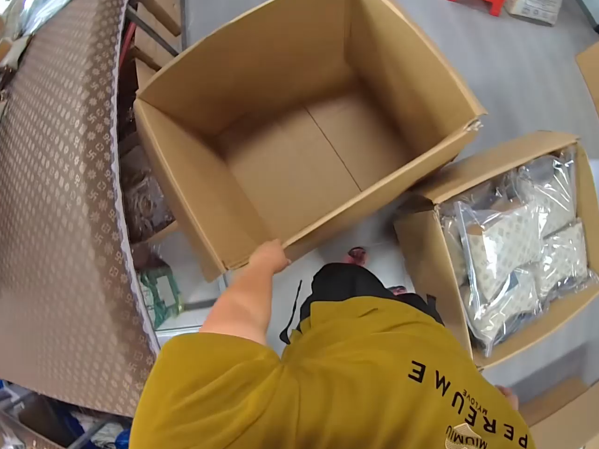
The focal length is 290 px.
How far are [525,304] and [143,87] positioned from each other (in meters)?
1.39

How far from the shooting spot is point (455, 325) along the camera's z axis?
2.309 ft

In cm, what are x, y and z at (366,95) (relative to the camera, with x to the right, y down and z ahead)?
(28.6, -56.7, 114.5)

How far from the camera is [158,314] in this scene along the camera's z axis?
1.13m

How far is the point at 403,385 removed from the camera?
0.17 m

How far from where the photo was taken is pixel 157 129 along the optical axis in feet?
2.77

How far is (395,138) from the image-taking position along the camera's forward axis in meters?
1.17

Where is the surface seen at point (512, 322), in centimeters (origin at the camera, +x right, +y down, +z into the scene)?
(70.4, 31.0, 71.6)

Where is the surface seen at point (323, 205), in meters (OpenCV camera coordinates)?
(0.102, -0.082, 1.241)

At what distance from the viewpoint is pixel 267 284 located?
0.46 m

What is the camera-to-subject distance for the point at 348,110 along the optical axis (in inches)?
47.72

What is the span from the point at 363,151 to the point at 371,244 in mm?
412

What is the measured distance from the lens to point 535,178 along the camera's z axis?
29.01 inches

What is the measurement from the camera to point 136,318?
0.53 metres

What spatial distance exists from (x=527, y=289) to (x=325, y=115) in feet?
3.55
